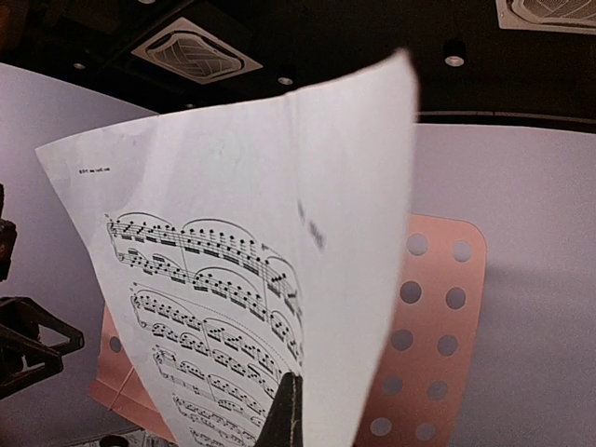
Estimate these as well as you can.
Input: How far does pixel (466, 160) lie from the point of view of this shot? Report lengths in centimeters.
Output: Close to 57.4 centimeters.
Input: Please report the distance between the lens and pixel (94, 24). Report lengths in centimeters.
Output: Its depth is about 222.4 centimeters.
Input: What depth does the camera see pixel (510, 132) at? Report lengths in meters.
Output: About 0.528 meters from the camera.
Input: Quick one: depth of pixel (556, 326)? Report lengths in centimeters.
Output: Its depth is about 45.0 centimeters.
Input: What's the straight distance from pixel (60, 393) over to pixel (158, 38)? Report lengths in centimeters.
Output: Around 270.9 centimeters, point to point.
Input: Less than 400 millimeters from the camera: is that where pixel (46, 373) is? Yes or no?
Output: Yes.
